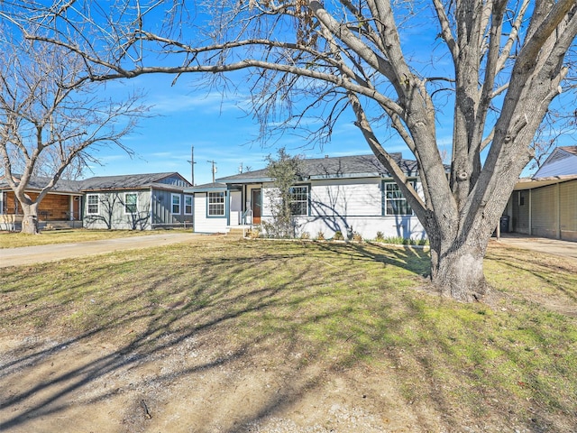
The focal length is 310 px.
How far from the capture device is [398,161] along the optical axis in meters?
14.3

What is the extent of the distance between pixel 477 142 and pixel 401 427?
399 centimetres

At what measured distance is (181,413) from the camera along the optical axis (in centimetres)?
213

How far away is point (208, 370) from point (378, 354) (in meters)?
1.53

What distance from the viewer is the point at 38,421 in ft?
6.79

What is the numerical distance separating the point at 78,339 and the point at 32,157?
16.8m

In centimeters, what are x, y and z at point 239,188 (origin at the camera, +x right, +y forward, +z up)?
(-263, 1673, 152)

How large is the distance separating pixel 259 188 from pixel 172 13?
11.9m

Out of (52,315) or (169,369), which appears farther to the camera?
(52,315)

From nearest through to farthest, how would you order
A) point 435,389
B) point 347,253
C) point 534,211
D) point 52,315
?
point 435,389 → point 52,315 → point 347,253 → point 534,211

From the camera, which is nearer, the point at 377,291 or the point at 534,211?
the point at 377,291

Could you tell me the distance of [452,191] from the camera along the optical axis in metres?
4.68

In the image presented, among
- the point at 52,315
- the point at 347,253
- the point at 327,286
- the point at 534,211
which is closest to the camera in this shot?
the point at 52,315

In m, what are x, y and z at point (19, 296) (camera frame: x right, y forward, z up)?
(-4.25, 4.95, -1.26)

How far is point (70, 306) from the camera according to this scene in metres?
4.42

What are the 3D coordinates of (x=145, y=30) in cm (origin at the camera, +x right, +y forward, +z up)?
(-199, 437, 260)

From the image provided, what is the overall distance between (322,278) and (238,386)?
348cm

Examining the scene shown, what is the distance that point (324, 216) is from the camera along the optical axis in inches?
559

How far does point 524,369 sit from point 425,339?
31.9 inches

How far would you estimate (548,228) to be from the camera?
14.4m

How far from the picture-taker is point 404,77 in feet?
14.0

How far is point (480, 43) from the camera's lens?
4672 millimetres
